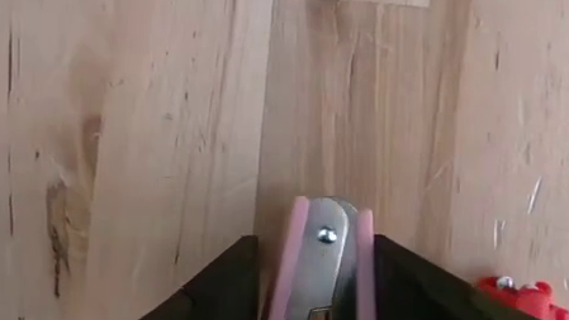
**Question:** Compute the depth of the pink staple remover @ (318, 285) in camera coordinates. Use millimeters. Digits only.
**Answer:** 88

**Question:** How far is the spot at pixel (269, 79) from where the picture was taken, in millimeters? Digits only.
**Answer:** 108

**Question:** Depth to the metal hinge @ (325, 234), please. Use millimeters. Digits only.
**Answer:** 91

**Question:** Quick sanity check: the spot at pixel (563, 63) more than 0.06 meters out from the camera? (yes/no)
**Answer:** yes

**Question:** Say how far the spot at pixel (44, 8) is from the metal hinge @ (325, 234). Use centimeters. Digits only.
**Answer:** 9.1

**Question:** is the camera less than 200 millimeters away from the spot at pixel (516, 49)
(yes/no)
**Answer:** yes

